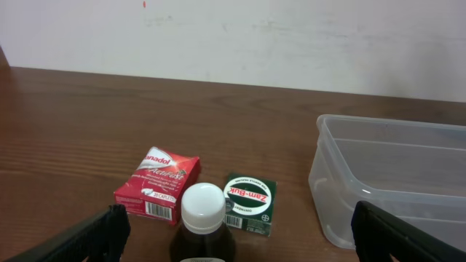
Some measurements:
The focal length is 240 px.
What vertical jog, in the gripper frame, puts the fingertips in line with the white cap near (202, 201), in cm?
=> 4.0 centimetres down
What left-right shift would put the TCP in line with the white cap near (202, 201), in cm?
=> 2.1 centimetres to the left
